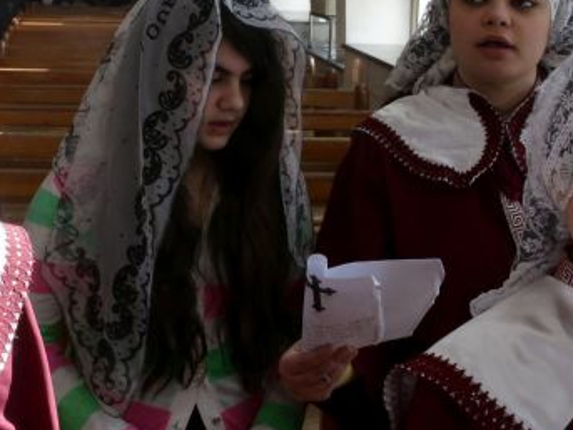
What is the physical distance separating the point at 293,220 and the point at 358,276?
56 centimetres

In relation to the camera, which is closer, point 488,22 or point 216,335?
point 216,335

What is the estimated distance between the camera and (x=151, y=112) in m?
2.23

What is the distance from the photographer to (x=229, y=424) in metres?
2.19

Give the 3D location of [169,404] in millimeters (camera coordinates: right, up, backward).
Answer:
(-185, -297, -2187)

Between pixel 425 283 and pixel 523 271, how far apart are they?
0.13 m

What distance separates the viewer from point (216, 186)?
2.29m

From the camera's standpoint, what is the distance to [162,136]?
2233 mm

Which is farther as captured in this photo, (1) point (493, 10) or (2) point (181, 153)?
(1) point (493, 10)

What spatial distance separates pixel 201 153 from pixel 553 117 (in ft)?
2.55

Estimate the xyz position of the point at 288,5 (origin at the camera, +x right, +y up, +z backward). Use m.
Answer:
(0.01, 1.99, -13.11)

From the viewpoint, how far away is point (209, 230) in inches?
88.8

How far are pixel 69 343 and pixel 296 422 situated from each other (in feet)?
1.26

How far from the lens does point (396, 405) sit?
6.40 feet

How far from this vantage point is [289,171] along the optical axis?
2337 millimetres

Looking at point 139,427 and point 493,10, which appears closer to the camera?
point 139,427

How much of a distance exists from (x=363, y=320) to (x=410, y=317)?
66 millimetres

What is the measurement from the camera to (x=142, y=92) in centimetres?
224

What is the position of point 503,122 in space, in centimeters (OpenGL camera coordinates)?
(42, 18, -268)

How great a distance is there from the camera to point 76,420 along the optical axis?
2137 mm

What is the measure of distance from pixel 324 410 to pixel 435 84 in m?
0.77
